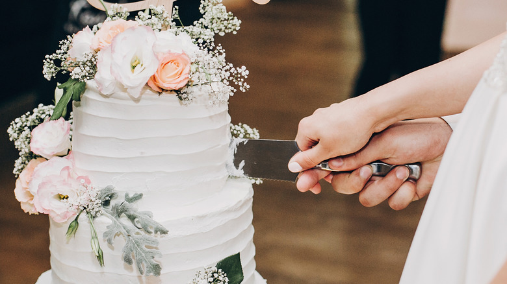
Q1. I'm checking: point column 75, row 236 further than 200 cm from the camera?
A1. No

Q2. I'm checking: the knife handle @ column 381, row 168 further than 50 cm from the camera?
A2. Yes

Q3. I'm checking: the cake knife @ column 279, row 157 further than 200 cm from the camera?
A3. No

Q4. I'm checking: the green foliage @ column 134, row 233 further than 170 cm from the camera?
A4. No

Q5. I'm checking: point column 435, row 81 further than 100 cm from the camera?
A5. No

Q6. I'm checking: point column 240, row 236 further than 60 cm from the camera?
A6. Yes

